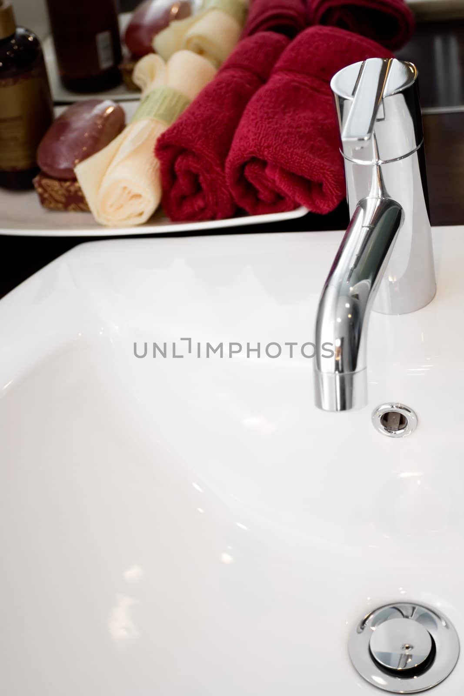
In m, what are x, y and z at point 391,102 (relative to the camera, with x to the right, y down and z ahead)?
(0.09, -0.14, 0.41)

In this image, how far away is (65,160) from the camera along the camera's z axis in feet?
2.21

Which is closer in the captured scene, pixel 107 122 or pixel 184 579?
pixel 184 579

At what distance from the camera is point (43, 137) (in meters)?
0.71

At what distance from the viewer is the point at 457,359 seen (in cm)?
48

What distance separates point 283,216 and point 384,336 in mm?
166

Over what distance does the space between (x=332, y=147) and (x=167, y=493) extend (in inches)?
11.7

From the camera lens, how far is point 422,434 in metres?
0.49

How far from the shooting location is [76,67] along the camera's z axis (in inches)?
33.4

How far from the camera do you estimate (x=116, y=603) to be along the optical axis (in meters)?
0.47

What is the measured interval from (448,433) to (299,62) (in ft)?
1.21

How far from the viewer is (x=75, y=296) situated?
58 centimetres

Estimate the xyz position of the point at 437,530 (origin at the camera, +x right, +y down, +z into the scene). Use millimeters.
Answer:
(132, 118, 484)

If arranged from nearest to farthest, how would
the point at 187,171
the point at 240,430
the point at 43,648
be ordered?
1. the point at 43,648
2. the point at 240,430
3. the point at 187,171

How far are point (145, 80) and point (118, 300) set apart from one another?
37 centimetres

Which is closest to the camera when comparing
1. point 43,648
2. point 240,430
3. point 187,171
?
point 43,648

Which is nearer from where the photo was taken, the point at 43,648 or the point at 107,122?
the point at 43,648

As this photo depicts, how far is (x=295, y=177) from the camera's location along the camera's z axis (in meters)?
0.60

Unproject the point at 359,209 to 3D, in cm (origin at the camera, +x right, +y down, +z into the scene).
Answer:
(7, -8, 42)

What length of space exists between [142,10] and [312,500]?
0.64 metres

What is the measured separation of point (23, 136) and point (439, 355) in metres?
0.46

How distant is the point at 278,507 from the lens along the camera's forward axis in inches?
20.2

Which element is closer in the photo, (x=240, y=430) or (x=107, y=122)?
(x=240, y=430)
